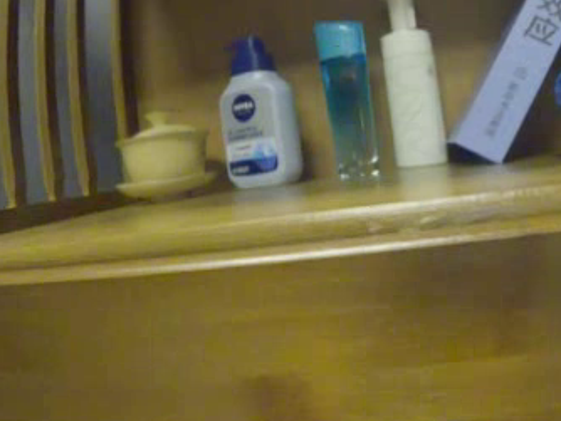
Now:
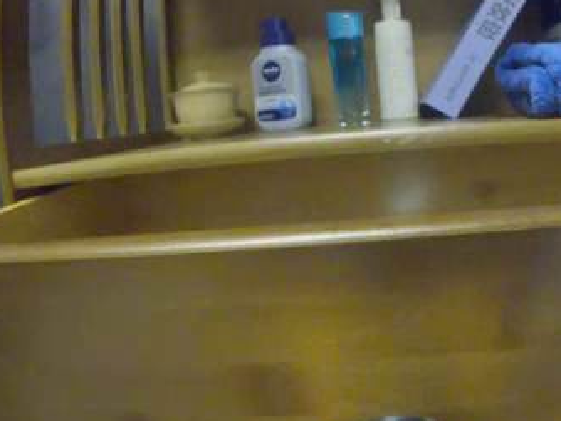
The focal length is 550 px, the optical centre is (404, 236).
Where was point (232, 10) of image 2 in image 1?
[205, 34]
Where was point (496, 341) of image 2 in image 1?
moved
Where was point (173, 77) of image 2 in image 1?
[133, 124]
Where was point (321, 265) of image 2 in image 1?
moved
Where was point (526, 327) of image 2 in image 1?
moved
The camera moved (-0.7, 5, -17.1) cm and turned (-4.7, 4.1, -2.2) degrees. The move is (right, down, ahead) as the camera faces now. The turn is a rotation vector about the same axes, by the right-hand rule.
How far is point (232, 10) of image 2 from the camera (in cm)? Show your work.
Match in image 1: (205, 34)
Lens distortion: too large to triangulate
Depth ≈ 64.2 cm
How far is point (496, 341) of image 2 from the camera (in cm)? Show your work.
Match in image 1: it moved, so can't triangulate
Depth ≈ 15.8 cm
